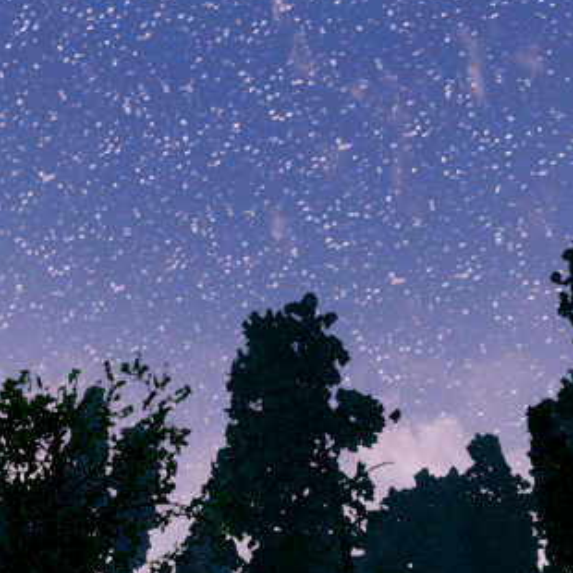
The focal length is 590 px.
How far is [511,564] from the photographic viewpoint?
82046mm

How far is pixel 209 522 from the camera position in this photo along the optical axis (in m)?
23.0

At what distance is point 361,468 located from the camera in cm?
7416

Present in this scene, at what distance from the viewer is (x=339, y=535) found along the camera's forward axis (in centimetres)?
7692

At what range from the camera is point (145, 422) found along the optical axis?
21995 millimetres
